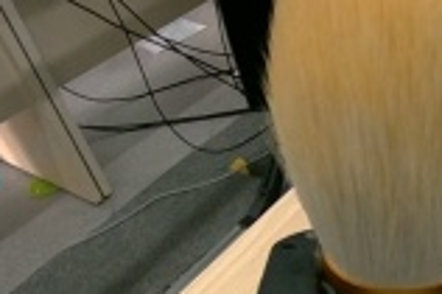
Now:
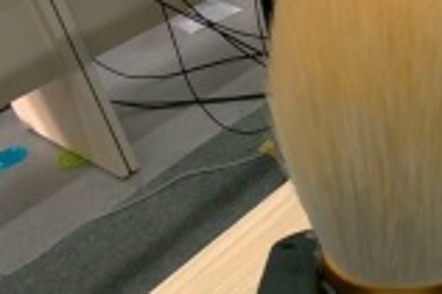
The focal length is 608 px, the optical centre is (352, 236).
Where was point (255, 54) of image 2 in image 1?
[219, 73]
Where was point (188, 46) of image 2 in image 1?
[154, 67]
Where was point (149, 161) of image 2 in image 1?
[122, 184]
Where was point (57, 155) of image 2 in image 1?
[28, 183]
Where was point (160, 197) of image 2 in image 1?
[135, 220]
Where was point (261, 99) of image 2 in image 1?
[232, 115]
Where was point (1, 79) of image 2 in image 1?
out of view
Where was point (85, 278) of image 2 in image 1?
out of view
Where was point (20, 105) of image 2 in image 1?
out of view
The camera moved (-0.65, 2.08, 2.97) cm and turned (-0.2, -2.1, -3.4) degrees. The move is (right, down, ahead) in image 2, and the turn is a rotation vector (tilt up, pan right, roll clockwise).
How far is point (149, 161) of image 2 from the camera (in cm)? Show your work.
Same point in image 1: (122, 184)
Lens distortion: small
Without the rotation = (122, 184) rotated by (0.2, 2.1, 3.4) degrees = (151, 170)
Disparity in y = 170 - 161 = 9 px, too small to triangulate
Estimated depth ≈ 162.0 cm
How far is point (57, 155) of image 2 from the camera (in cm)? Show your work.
Same point in image 1: (28, 183)
Lens distortion: small
Without the rotation = (28, 183) rotated by (0.2, 2.1, 3.4) degrees = (60, 164)
Disparity in y = 164 - 155 = 9 px, too small to triangulate
Estimated depth ≈ 170.2 cm
